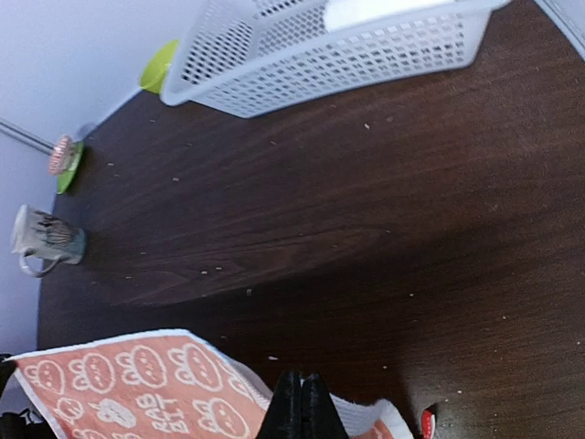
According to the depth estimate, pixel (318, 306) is 25.6 centimeters from the camera.
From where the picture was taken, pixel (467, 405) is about 17.4 centimeters away.
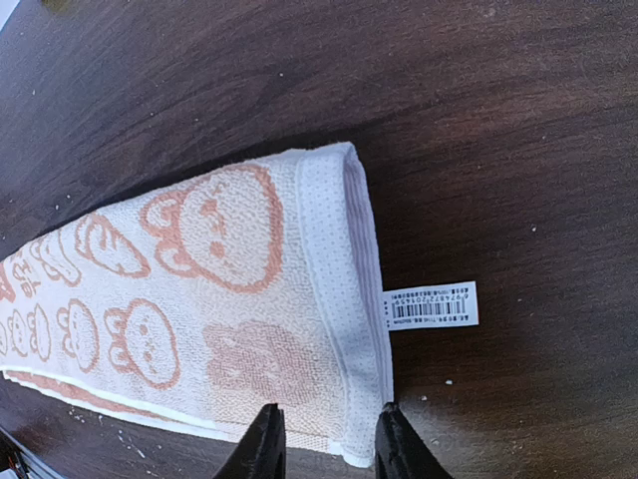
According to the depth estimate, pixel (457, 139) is 11.0 centimeters from the camera.
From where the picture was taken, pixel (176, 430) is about 15.6 centimeters away.
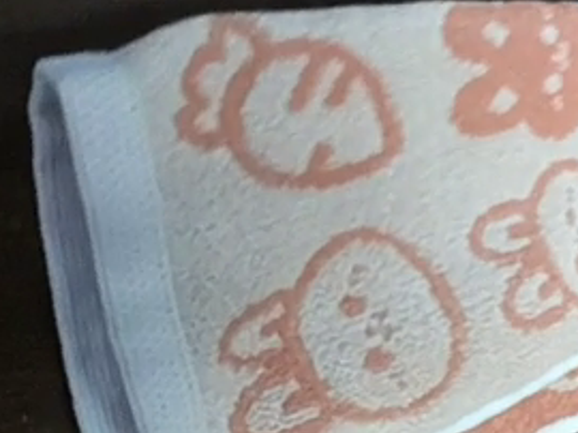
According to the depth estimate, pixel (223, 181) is 15.2 centimeters from the camera.
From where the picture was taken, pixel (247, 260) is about 15.6 centimeters away.
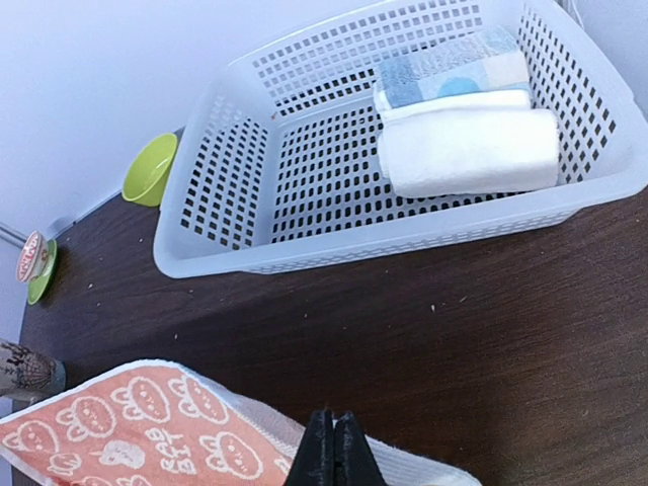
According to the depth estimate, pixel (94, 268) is 47.4 centimeters from the camera.
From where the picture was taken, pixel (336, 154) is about 34.3 centimeters away.
